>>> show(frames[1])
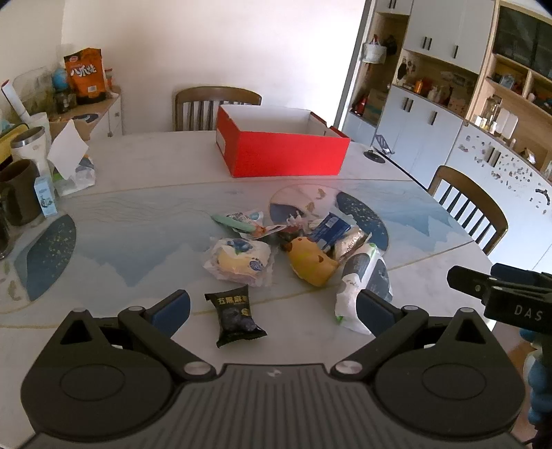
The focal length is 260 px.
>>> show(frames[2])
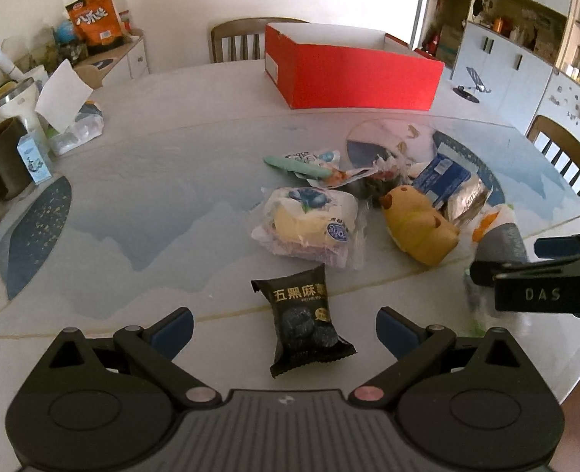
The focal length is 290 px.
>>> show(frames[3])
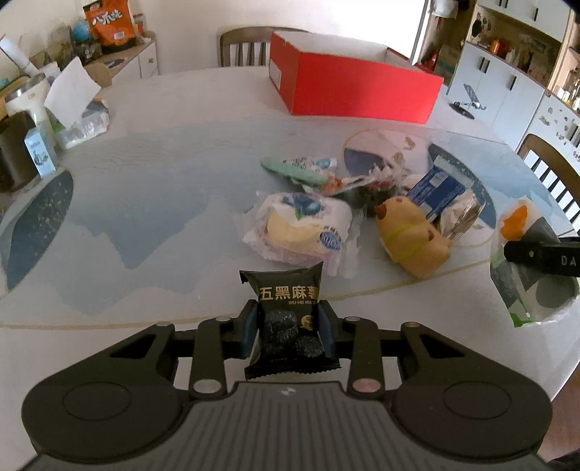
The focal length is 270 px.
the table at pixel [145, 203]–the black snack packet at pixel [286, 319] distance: 8.1 in.
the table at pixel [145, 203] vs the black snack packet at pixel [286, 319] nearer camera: The black snack packet.
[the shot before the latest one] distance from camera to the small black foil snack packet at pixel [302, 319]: 6.8 in.
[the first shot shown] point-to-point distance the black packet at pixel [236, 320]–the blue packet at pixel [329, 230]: 8.0 in.
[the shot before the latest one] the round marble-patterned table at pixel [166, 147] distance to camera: 13.3 in.
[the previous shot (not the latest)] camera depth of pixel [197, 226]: 10.1 in.
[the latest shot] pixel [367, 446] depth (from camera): 1.6 in.
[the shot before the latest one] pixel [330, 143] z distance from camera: 14.1 in.
